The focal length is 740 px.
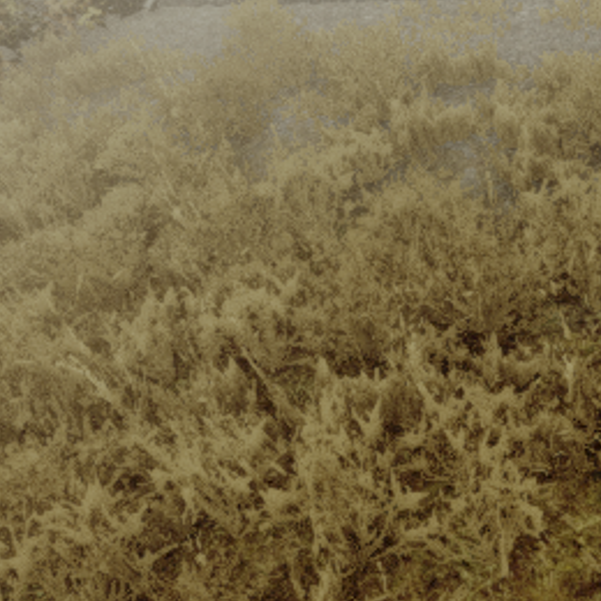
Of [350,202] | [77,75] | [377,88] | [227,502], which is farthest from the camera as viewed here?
[77,75]

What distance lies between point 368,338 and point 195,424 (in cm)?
98

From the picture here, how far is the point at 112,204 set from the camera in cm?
528

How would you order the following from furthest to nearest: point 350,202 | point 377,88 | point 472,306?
point 377,88, point 350,202, point 472,306

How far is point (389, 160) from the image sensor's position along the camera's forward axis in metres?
5.10

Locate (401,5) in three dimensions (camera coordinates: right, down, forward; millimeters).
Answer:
(1102, -3259, 7781)

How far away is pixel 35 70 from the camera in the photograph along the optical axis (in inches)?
301

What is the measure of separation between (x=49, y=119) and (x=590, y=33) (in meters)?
5.15

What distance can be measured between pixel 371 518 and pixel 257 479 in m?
0.51

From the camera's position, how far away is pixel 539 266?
390 cm

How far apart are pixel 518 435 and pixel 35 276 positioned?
3547 mm

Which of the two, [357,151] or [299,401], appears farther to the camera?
[357,151]

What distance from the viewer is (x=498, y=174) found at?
496 cm

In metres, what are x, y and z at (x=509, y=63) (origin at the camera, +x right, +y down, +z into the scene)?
(1.85, -2.10, 6.13)

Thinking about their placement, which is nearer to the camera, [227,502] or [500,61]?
[227,502]

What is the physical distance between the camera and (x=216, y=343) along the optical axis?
14.7 feet

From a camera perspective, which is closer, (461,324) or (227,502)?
(227,502)

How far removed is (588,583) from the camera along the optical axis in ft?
9.48

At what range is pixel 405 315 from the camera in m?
4.07

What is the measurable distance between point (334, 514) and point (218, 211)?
211 cm

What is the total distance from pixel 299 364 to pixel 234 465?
23.3 inches

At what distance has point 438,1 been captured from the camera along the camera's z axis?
7.65 m

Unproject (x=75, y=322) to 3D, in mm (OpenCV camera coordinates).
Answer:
(-1256, 88, 4789)
